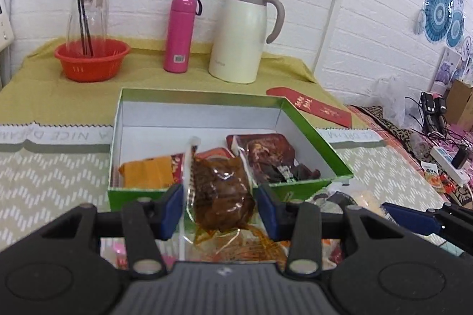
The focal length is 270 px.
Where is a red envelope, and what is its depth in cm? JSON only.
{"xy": [338, 116], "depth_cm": 61.6}
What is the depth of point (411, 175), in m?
0.449
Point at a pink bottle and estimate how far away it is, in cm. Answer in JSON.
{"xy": [183, 7], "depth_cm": 58.8}
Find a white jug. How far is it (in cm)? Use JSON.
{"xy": [239, 42], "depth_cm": 63.4}
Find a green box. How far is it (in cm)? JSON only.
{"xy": [156, 123], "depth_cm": 41.9}
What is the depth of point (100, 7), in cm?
49.3
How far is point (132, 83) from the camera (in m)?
0.559
